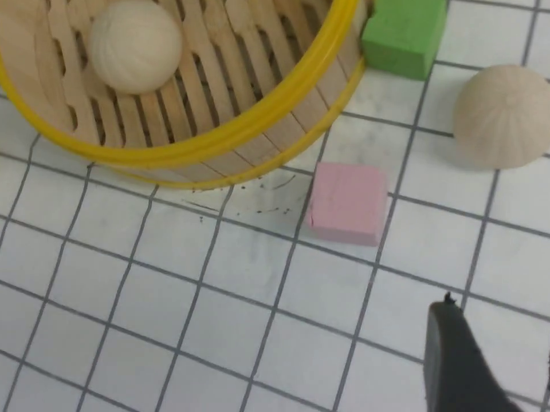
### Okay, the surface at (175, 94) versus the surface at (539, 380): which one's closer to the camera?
surface at (539, 380)

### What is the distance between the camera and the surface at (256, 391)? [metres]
0.288

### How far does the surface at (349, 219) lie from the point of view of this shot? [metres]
0.254

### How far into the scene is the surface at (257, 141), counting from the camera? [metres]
0.268

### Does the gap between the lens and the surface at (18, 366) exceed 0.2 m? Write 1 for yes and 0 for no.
1

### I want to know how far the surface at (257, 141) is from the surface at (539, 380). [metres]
0.184

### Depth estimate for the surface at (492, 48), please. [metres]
0.288

